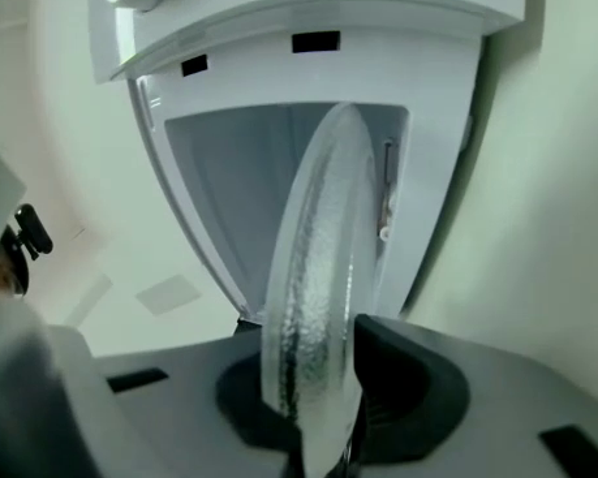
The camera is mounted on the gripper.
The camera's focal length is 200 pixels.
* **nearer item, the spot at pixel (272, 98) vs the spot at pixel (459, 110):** The spot at pixel (459, 110).
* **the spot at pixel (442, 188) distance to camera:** 8.9 cm.
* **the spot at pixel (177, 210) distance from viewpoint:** 18.9 cm.
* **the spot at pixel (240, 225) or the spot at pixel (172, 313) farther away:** The spot at pixel (172, 313).
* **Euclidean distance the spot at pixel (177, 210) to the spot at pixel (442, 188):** 22.5 cm.
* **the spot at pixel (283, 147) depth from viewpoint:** 31.8 cm.
